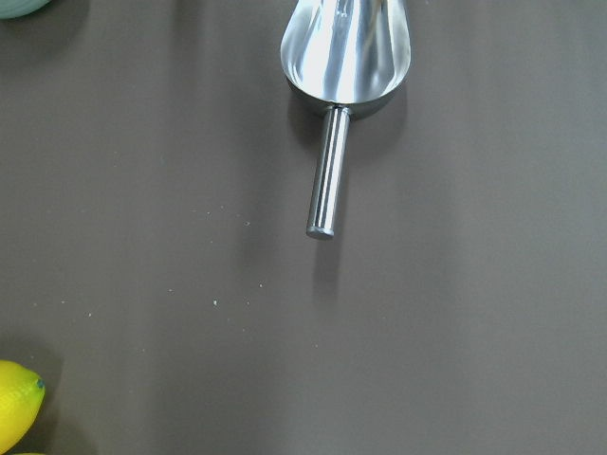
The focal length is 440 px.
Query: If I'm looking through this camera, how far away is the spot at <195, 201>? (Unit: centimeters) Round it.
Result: 35 cm.
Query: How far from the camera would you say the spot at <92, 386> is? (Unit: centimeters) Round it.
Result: 33 cm.
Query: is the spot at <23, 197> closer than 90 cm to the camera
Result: Yes.
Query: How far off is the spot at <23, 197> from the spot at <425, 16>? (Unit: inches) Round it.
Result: 14 in.
